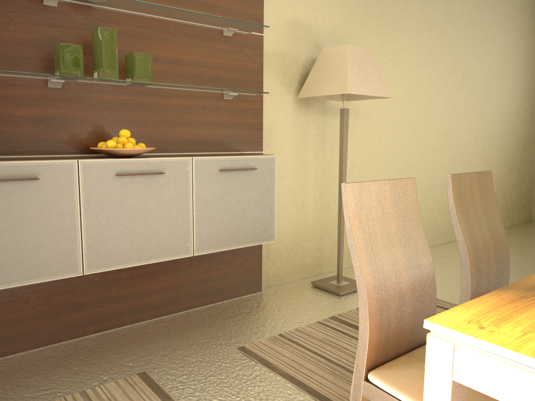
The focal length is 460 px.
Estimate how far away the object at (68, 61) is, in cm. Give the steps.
Endpoints: (68, 43), (68, 75)
Real span: about 16.1 cm
Apparent span = 75 - 43 = 32 px
Depth = focal length * real span / apparent span = 460 * 16.1 / 32 = 231.4 cm
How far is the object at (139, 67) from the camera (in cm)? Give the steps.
Endpoints: (139, 52), (139, 81)
Real span: about 16.0 cm
Apparent span = 81 - 52 = 29 px
Depth = focal length * real span / apparent span = 460 * 16.0 / 29 = 253.8 cm
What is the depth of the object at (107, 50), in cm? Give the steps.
Endpoints: (104, 27), (106, 78)
Real span: about 26.7 cm
Apparent span = sqrt((106 - 104)^2 + (78 - 27)^2) = 51 px
Depth = focal length * real span / apparent span = 460 * 26.7 / 51 = 240.8 cm
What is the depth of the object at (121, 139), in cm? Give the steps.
Endpoints: (97, 144), (145, 144)
Real span: about 25.9 cm
Apparent span = 145 - 97 = 48 px
Depth = focal length * real span / apparent span = 460 * 25.9 / 48 = 248.2 cm
